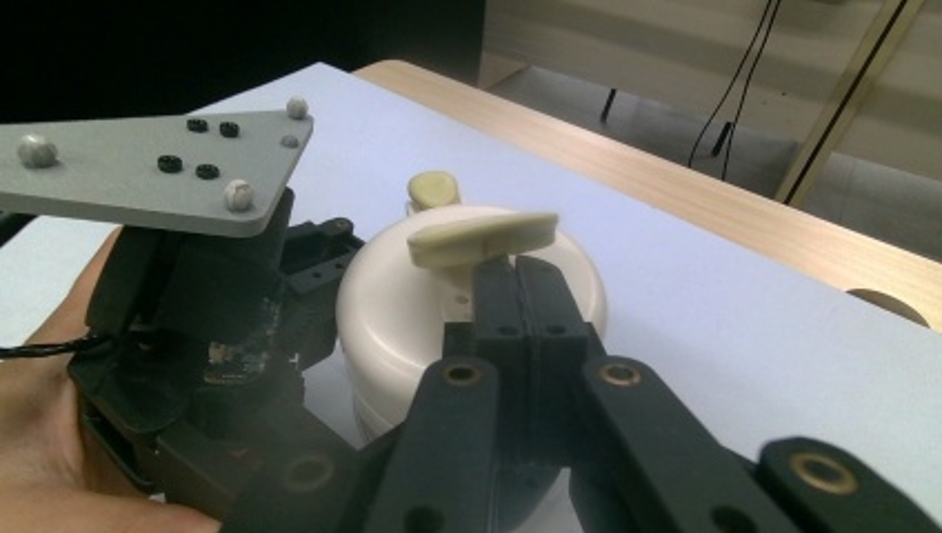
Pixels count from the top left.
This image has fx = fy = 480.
<question>distance from camera to the pale yellow lever?
A. 6.2 centimetres
B. 10.0 centimetres
C. 16.1 centimetres</question>
<answer>B</answer>
<question>What is the real-world size of the pale yellow lever at its longest?
A. 21.2 centimetres
B. 11.0 centimetres
C. 3.0 centimetres
D. 5.8 centimetres</question>
<answer>C</answer>
